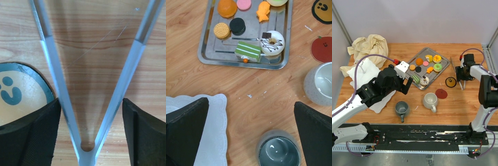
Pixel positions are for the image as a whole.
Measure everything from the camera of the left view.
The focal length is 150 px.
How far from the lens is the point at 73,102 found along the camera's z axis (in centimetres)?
15.8

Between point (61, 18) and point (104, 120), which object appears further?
point (104, 120)

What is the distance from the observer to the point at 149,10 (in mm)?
119

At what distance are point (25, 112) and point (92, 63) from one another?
8.9 cm

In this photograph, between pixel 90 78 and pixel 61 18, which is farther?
pixel 90 78

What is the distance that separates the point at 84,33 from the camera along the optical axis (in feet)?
0.424

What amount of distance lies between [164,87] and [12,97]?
0.156 meters

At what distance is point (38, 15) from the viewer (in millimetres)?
125

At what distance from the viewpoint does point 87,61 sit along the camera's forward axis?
14.0 centimetres

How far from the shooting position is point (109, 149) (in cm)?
18.5

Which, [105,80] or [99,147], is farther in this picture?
[99,147]

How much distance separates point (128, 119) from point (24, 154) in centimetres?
7.4

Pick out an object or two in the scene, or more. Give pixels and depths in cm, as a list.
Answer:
- round yellow smiley coaster (8, 93): 15.5 cm

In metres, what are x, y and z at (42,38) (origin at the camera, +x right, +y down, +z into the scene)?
(-0.035, -0.038, 0.132)

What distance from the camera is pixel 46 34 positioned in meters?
0.130

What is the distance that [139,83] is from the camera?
14.6 cm

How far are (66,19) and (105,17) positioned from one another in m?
0.033

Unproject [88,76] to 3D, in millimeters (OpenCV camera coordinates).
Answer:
(6, -6, 145)
